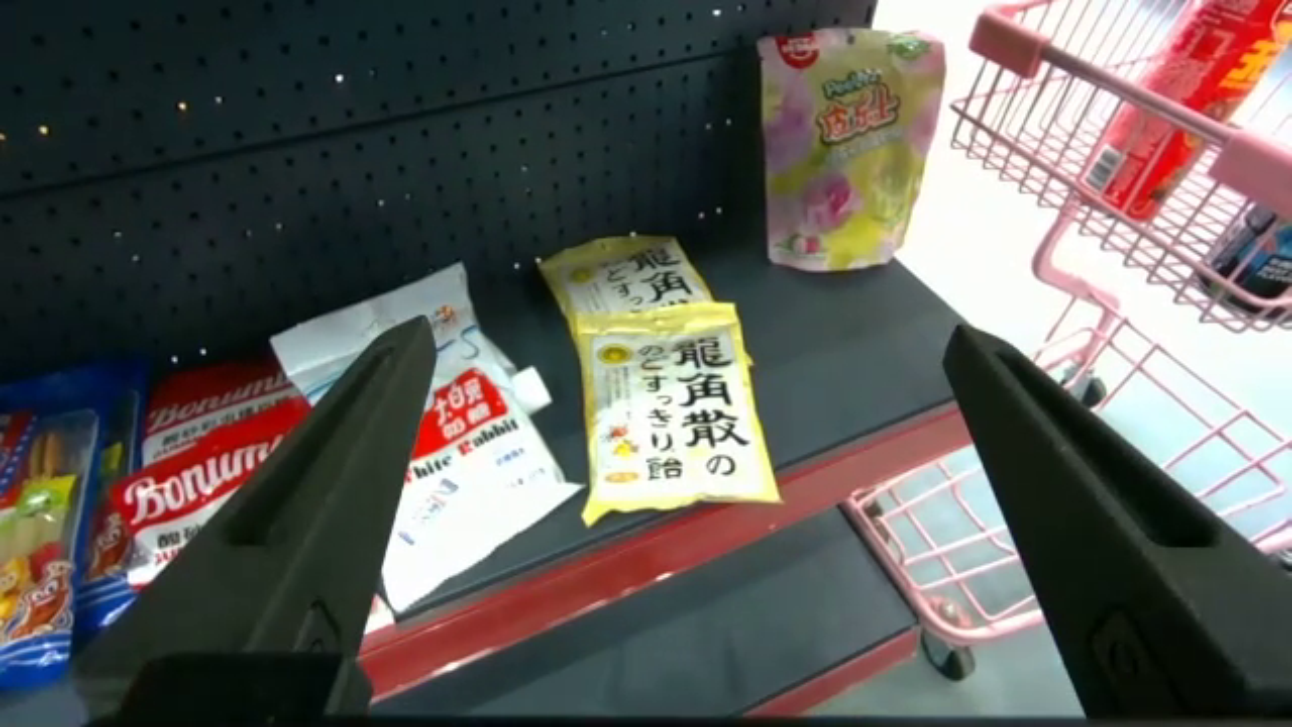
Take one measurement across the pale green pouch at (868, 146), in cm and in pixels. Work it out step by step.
Physical size ≈ 16.0 cm
Edges: (763, 152), (932, 144)
Apparent size = sqrt((932 - 763)^2 + (152 - 144)^2) = 169 px
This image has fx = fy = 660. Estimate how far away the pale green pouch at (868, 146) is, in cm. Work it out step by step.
Distance = focal length * physical size / apparent size = 660 * 16.0 / 169 = 62.5 cm
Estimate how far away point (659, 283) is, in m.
0.59
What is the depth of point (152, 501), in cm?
41.5
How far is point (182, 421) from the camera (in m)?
0.49
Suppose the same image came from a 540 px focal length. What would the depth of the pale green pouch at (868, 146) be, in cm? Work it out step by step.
Distance = focal length * physical size / apparent size = 540 * 16.0 / 169 = 51.1 cm
